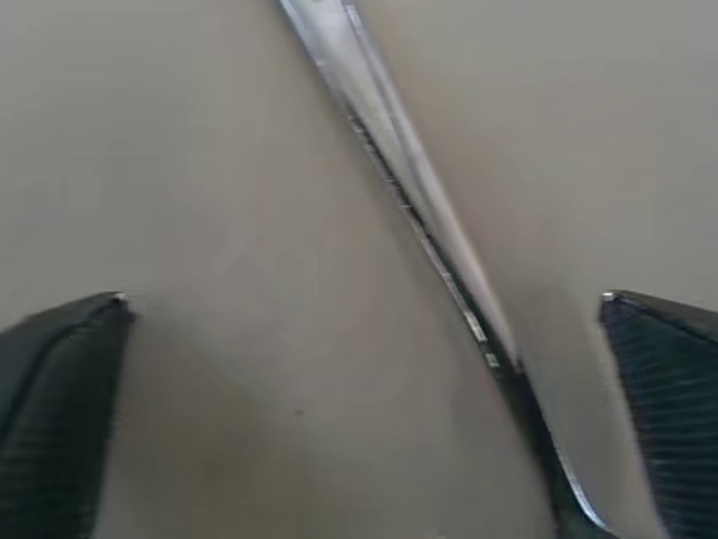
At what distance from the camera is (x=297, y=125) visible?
0.113m

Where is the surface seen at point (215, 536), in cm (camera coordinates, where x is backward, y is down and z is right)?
(-9.1, 3.4, -1.8)

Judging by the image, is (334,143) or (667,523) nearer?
(667,523)

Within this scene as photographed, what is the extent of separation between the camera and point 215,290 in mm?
103

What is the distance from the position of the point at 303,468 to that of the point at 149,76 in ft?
0.211

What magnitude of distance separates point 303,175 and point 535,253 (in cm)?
3.7

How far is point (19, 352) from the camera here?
2.86 inches

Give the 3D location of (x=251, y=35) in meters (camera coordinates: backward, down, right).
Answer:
(-0.117, -0.038, -0.017)

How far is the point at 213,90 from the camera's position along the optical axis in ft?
0.369

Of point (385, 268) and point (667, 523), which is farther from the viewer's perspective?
point (385, 268)

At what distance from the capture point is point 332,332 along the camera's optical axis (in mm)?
105

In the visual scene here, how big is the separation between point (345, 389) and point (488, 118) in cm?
5.0

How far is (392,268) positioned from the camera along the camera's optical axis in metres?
0.109

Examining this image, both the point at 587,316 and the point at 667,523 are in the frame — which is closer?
the point at 667,523

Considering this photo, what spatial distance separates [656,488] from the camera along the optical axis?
0.089m

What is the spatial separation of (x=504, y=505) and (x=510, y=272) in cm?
3.4

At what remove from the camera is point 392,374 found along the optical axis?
104 mm

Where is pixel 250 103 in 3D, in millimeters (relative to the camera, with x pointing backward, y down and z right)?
(-113, -26, -17)

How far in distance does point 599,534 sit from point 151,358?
6.5cm

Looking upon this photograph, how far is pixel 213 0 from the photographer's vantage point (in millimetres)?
118

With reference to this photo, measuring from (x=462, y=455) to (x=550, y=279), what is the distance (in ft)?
0.098
